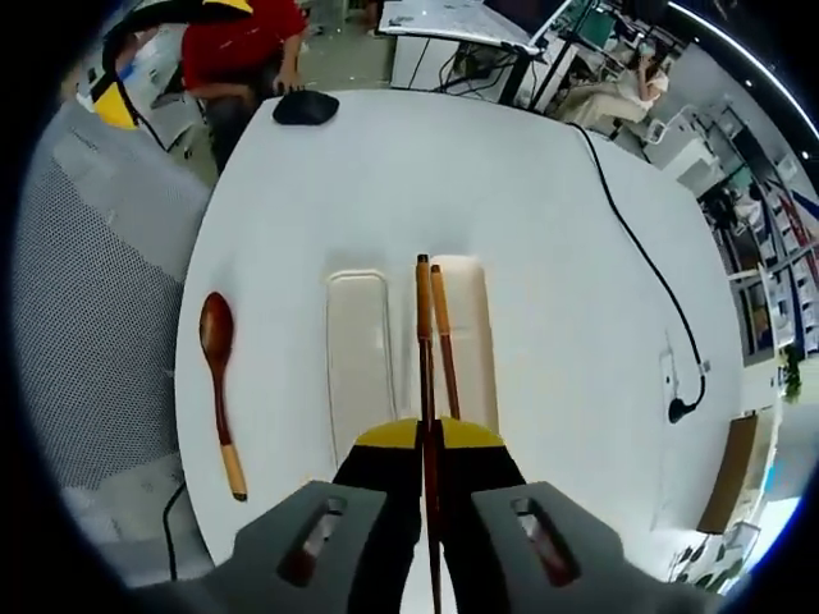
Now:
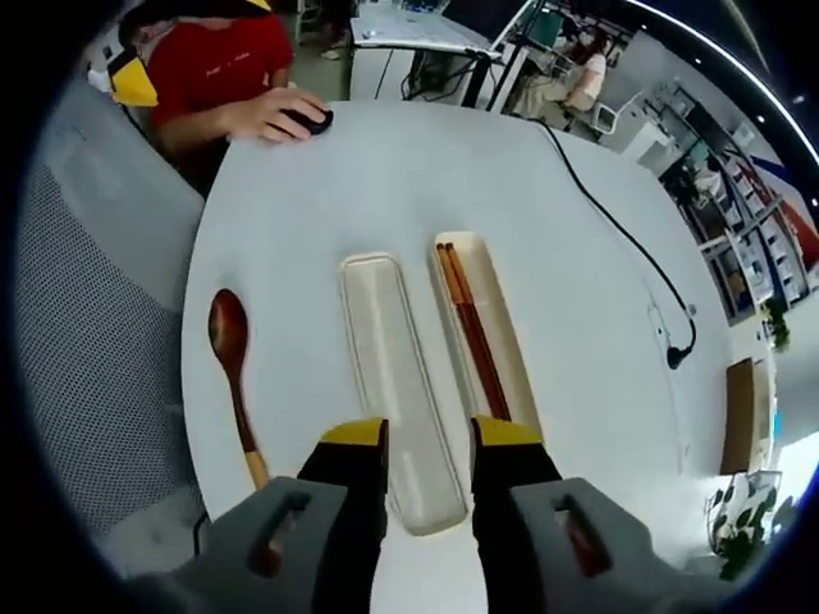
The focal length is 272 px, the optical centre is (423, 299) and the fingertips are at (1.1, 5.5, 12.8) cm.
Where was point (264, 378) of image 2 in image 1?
[245, 377]
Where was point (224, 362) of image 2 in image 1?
[210, 359]
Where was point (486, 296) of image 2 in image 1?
[474, 331]
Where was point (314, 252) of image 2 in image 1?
[303, 261]
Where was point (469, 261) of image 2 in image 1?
[459, 290]
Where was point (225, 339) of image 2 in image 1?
[212, 339]
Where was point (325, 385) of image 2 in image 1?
[298, 395]
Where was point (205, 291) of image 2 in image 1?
[200, 288]
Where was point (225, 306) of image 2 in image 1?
[215, 309]
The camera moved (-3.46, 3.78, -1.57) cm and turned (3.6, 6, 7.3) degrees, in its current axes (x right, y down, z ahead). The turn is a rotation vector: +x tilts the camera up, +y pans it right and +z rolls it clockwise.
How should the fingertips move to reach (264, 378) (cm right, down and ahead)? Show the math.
In image 1: (245, 377)
Lens distortion: too large to triangulate
Estimated depth: about 18.1 cm
Right of the camera: about -12.6 cm
Down from the camera: about 6.2 cm
From the fingertips = (right, down, depth) - fingertips = (-12.6, 6.2, 18.1) - (1.1, 5.5, 12.8) = (-13.7, 0.7, 5.3) cm
Between the fingers? no
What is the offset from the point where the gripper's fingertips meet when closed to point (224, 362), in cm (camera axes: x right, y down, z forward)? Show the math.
In image 1: (210, 359)
Lens distortion: too large to triangulate
Estimated depth: about 16.9 cm
Right of the camera: about -15.8 cm
Down from the camera: about 5.0 cm
From the fingertips = (right, down, depth) - fingertips = (-15.8, 5.0, 16.9) - (1.1, 5.5, 12.8) = (-16.9, -0.5, 4.1) cm
Between the fingers? no
